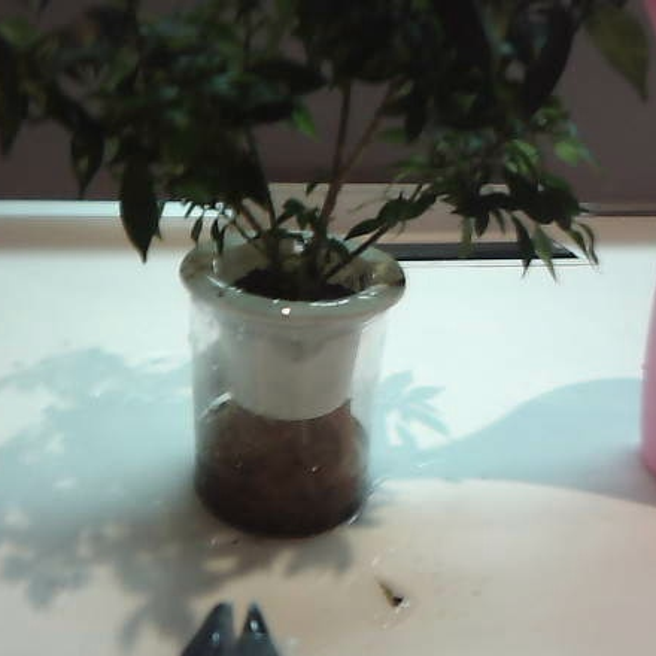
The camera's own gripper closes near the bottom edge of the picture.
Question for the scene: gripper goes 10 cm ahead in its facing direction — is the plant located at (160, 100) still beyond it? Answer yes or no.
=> Yes.
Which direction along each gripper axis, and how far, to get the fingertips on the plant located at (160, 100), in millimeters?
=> Left 45 mm, up 42 mm, forward 197 mm.
